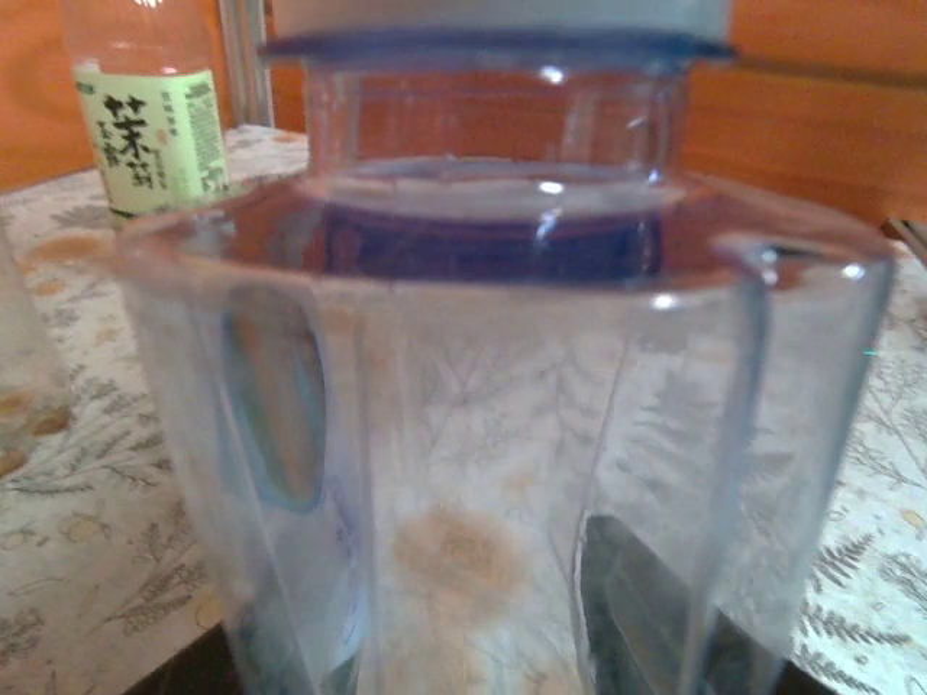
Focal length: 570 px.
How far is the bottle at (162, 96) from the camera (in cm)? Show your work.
Physical size ≈ 6.4 cm
Opposite edges: (84, 112), (213, 86)
Size in pixels = √((213 − 84)² + (112 − 86)²) = 132 px
Depth = focal length × physical size ÷ size in pixels = 570 × 6.4 ÷ 132 = 27.6 cm
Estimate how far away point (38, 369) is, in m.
0.23
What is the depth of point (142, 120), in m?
0.28
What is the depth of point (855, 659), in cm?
17.6
